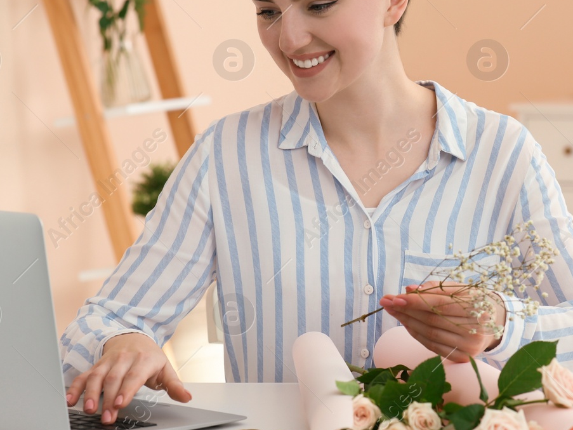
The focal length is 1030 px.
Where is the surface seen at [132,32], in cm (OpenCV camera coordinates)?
(-57, -68, 386)

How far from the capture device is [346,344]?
167cm

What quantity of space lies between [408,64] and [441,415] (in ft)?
12.3

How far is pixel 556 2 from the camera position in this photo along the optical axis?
4.28 metres

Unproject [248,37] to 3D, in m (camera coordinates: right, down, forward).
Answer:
(-0.16, -0.74, 4.27)

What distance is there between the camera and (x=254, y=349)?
1.72m

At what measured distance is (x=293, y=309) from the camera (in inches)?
66.1

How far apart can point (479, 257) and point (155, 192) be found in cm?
221

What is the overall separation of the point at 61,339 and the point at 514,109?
111 inches

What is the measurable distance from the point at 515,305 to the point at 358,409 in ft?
1.29

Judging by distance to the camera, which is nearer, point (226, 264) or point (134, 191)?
point (226, 264)

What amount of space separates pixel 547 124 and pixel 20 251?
3123 millimetres

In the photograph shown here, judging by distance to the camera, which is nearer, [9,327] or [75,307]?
[9,327]

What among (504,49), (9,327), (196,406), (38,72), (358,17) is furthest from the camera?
(504,49)

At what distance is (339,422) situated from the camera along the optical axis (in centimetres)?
103

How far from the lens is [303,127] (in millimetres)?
1716

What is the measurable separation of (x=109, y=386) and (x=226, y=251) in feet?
1.69

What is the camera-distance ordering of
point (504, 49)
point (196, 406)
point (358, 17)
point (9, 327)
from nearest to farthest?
point (9, 327), point (196, 406), point (358, 17), point (504, 49)

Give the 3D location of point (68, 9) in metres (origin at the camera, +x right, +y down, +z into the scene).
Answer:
(-0.74, -0.70, 3.56)

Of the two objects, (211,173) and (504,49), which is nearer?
(211,173)

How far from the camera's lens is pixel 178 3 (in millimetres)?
4146

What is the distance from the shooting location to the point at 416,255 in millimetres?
1645

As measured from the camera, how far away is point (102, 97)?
145 inches
